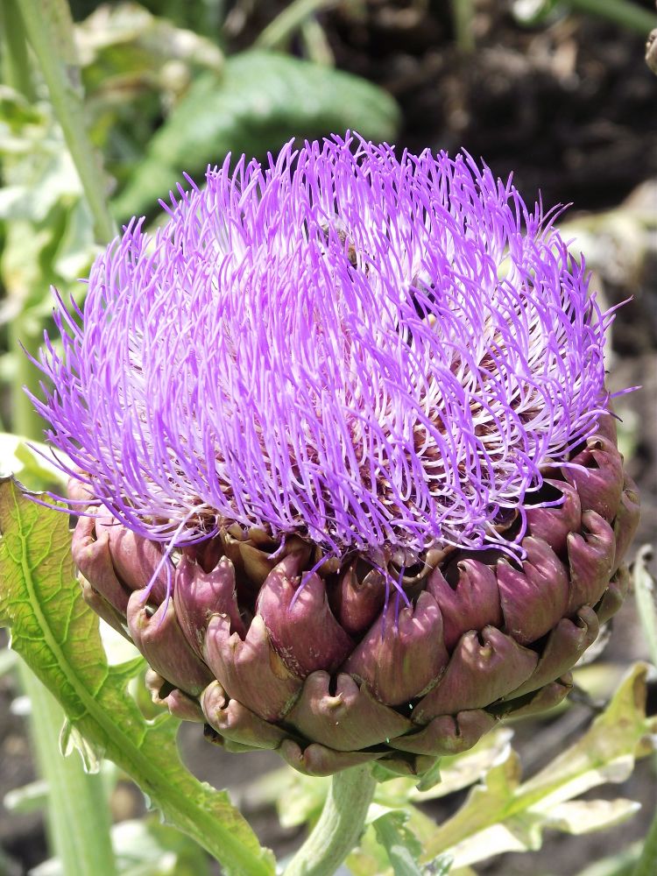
Looking through the camera, the purple floret is about 0.329 m away.
The real-world width of the purple floret is close to 0.115 m.
